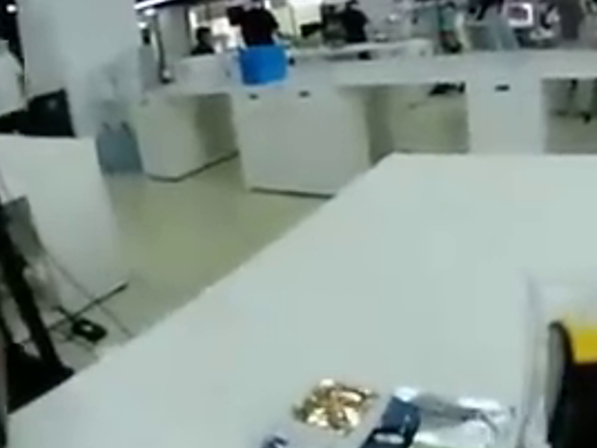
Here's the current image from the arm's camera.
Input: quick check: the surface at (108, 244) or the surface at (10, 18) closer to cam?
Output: The surface at (108, 244).
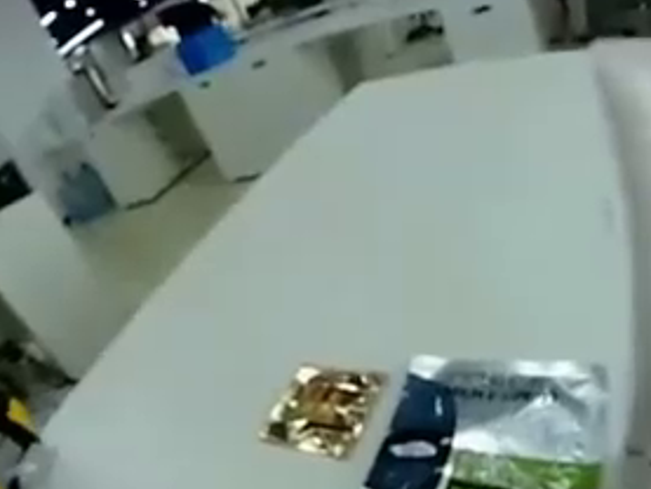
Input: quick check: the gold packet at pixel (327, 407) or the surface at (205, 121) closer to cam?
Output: The gold packet at pixel (327, 407).
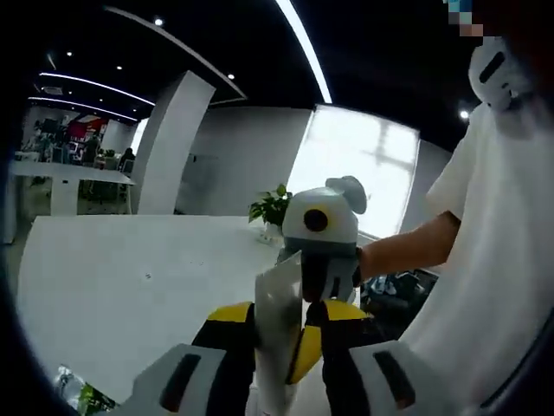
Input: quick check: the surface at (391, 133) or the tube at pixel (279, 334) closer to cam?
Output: The tube at pixel (279, 334).
